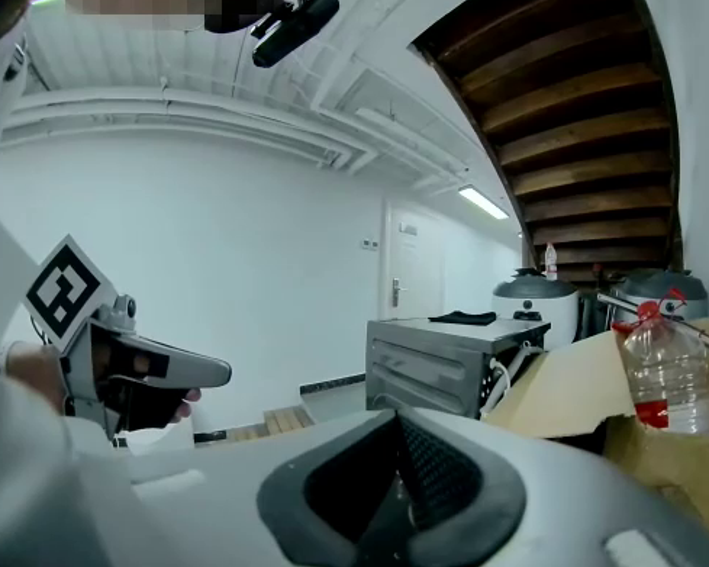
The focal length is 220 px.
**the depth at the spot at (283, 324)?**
1.94m

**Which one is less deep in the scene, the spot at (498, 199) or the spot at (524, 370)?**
the spot at (524, 370)

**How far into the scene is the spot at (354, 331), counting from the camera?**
2.29m

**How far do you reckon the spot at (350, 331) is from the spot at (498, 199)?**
3.17m

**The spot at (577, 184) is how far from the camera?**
1.00m

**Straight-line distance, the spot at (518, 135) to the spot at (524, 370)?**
1.61m

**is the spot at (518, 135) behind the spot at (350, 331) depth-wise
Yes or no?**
no

